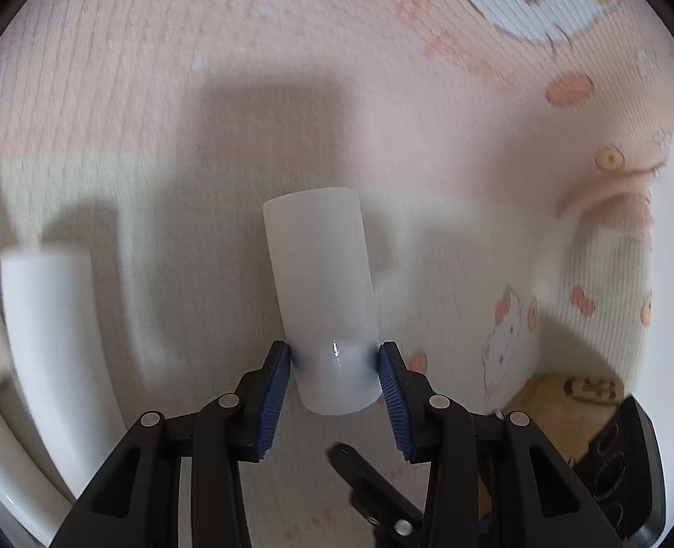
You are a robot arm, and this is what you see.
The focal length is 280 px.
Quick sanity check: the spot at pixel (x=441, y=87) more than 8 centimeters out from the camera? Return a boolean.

True

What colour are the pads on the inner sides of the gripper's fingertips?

Dark blue

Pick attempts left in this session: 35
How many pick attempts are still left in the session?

35 pick attempts

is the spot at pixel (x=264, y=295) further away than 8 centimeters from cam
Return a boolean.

True

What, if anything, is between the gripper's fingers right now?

A smooth white cylinder

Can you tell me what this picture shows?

A black gripper with blue finger pads is positioned around a white cylinder on a pink and cream patterned cloth, with more white cylindrical objects to the left and part of a brown object at the lower right.

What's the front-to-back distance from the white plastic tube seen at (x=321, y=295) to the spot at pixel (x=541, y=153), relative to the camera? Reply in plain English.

The gap is 13.8 centimeters.

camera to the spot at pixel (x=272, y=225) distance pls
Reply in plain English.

About 11.1 centimeters from the camera.

